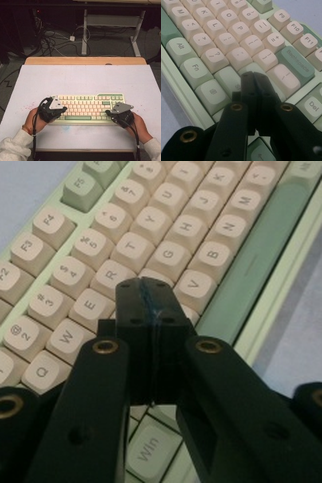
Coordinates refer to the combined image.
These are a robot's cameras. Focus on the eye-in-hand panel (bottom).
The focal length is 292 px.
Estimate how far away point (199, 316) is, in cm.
13.6
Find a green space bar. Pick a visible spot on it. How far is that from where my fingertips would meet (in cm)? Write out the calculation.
Where the fingertips would meet: pixel (138, 309), depth ≈ 10.8 cm
Green space bar: pixel (250, 275), depth ≈ 13.6 cm
Forward = object depth − fingertip depth = 13.6 − 10.8 = 2.8 cm
Right of the fingertips ≈ 5.4 cm
Down from the fingertips ≈ -1.7 cm
Straight-line distance = √(forward² + right² + down²) = √(2.8² + 5.4² + (-1.7)²) = 6.3 cm
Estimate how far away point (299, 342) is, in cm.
14.8
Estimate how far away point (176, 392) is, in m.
0.088
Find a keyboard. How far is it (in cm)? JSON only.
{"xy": [122, 247], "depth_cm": 14.8}
